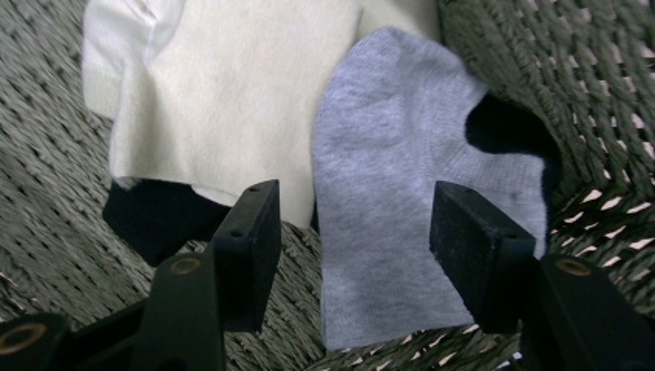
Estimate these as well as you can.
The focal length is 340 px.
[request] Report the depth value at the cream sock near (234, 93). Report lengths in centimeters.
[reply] Roughly 11.9 centimeters.
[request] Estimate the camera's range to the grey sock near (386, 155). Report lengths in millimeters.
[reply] Roughly 118 millimeters.
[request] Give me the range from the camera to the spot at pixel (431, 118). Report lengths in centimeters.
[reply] Roughly 12.8 centimeters.
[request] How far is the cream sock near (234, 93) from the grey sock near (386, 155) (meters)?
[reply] Roughly 0.059 meters.
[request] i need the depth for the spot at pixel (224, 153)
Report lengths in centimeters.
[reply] Roughly 12.4 centimeters.
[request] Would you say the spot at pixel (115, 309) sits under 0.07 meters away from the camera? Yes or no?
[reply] No.
